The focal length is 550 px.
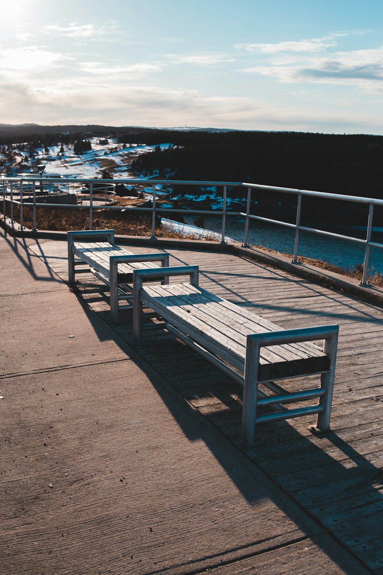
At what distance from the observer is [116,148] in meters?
77.3

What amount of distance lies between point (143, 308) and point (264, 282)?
2.09m

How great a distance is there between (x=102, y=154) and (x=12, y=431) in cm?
7741

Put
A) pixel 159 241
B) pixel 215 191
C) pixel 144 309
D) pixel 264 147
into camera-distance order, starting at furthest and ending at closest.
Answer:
pixel 264 147
pixel 215 191
pixel 159 241
pixel 144 309

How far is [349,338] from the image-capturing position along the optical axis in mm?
4973

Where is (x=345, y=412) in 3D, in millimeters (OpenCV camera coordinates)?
(996, 806, 3547)

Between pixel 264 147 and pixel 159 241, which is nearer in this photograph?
pixel 159 241

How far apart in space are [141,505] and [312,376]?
2093mm

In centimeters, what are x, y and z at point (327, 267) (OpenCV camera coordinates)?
(212, -31, 859)

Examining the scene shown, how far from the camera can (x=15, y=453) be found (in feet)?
9.74

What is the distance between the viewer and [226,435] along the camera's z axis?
126 inches

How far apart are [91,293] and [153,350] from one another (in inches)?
84.0

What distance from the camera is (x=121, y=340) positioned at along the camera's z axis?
15.9 feet

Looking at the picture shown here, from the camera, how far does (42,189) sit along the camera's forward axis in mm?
25766

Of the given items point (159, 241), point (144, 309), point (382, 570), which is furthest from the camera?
point (159, 241)

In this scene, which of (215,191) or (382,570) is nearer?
(382,570)

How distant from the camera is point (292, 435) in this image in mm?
3258

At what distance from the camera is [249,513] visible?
8.17ft

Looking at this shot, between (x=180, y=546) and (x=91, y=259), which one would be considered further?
(x=91, y=259)

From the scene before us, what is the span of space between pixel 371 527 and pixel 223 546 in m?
0.66

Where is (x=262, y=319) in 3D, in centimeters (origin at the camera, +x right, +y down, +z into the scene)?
(50, 23, 390)

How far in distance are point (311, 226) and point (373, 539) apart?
39.8 m

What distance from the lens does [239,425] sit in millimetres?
3332
